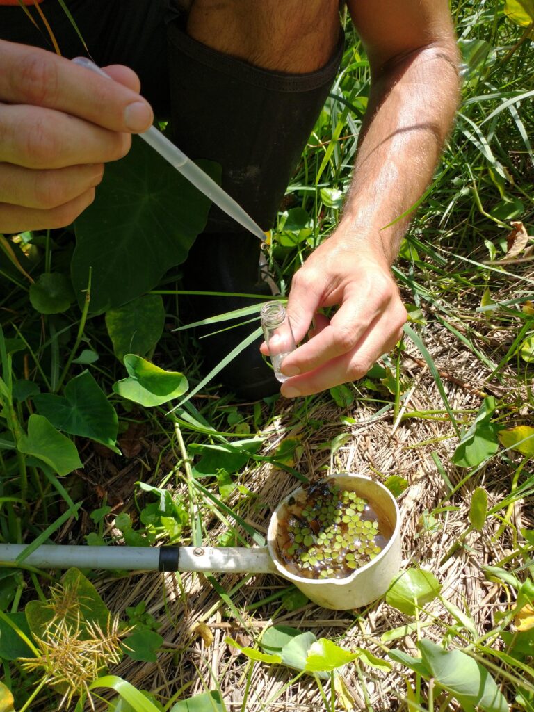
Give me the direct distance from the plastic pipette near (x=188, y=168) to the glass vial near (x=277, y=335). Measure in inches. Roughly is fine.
About 4 in

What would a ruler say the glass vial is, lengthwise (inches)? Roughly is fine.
About 2 in

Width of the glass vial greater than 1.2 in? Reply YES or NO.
NO

